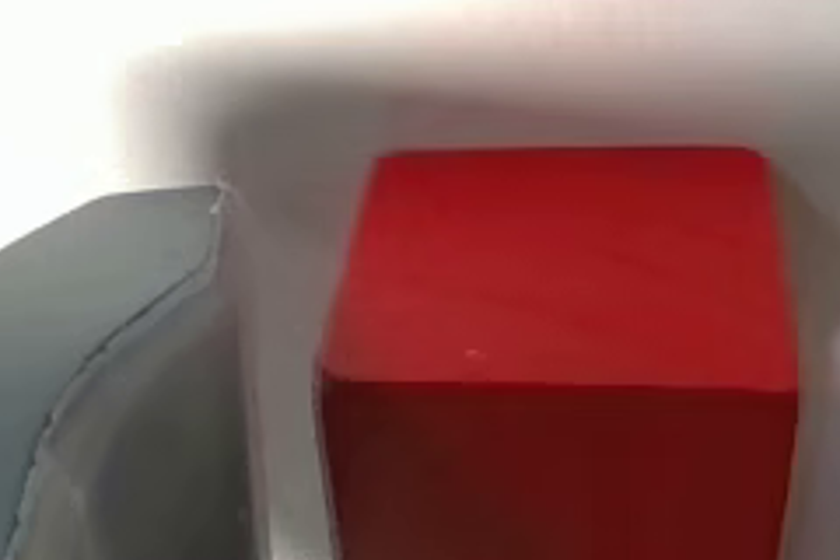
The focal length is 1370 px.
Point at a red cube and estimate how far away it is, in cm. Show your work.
Location: (561, 351)
Endpoints: (323, 425), (796, 425)
Span in the image = 796 − 323 = 473 px
Physical span ≈ 3.8 cm
Depth = focal length × physical span ÷ span in the image = 1370 × 3.8 ÷ 473 = 11.0 cm
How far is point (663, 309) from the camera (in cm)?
11.6
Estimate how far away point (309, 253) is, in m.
0.16
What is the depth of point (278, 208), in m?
0.16
